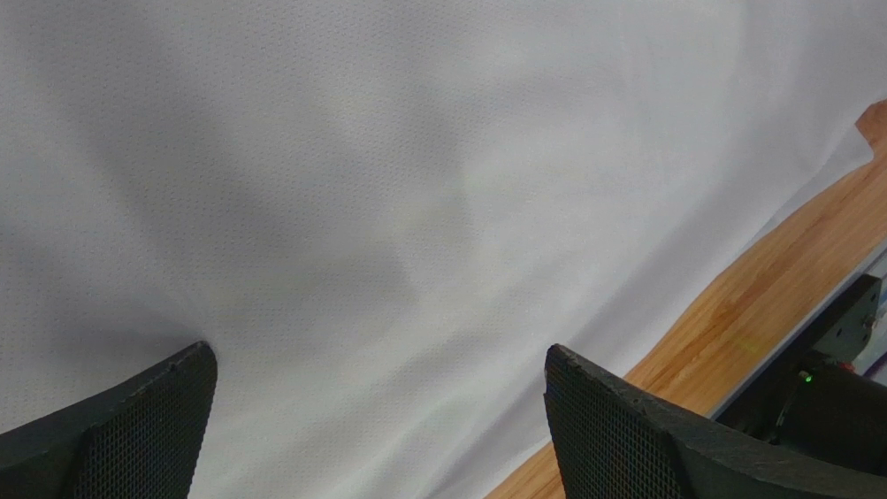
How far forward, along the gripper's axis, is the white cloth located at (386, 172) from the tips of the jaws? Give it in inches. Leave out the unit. 1.8
